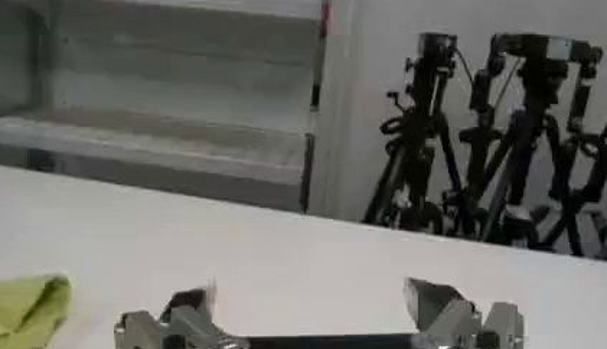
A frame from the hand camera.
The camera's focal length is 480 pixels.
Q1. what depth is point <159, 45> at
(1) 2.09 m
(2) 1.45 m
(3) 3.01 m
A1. 2

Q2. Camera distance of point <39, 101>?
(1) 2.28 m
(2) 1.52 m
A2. 2

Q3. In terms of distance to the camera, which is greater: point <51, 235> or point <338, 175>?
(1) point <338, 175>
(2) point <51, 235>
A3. 1

